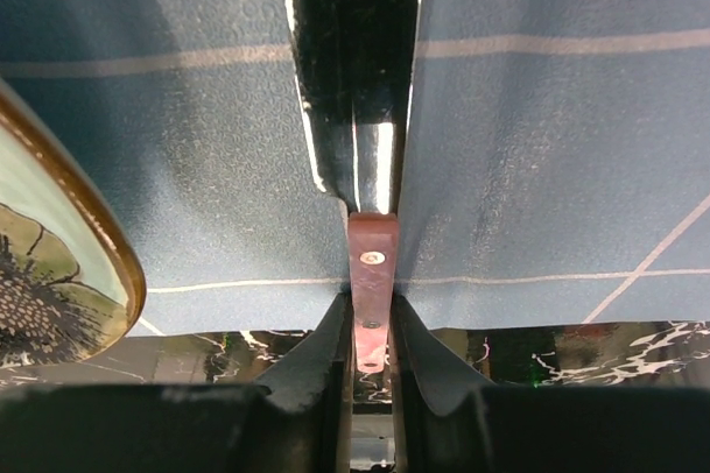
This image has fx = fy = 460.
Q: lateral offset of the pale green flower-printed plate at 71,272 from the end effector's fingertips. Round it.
Maybe 6 cm left.
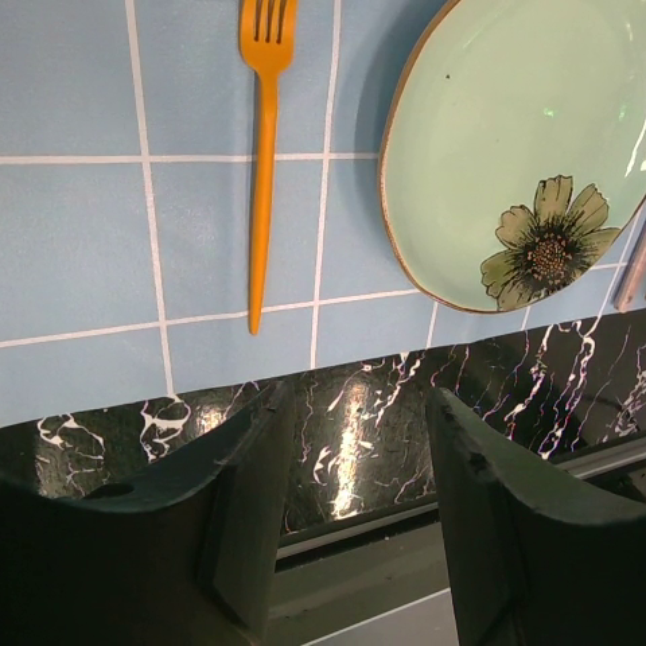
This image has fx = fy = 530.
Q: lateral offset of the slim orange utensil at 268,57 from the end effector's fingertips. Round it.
Maybe 4 cm left.
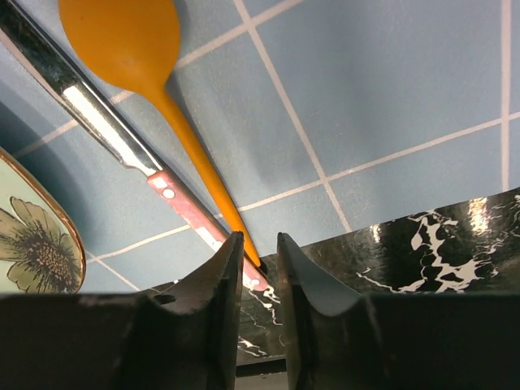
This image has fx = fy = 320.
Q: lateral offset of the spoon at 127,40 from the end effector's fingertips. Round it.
Maybe 5 cm left.
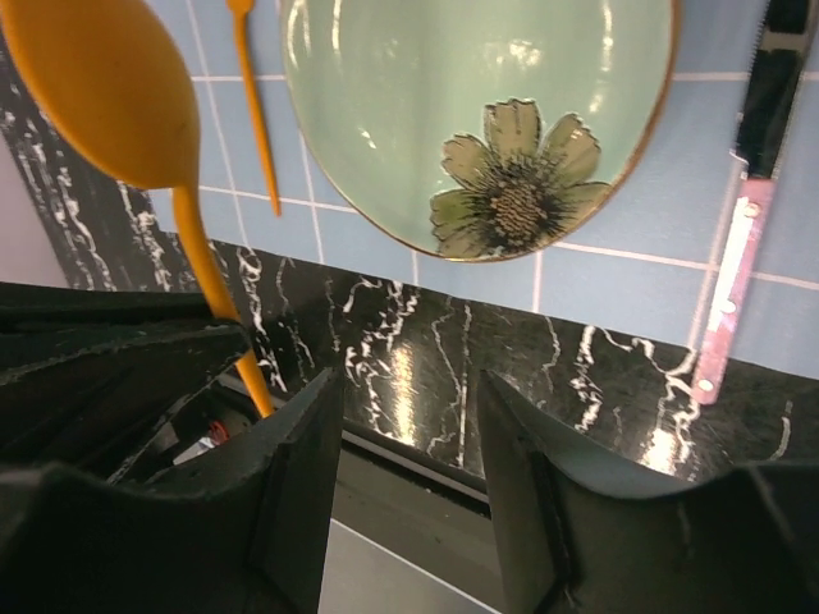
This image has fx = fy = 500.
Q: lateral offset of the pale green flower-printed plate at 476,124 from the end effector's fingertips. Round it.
Maybe 3 cm right.
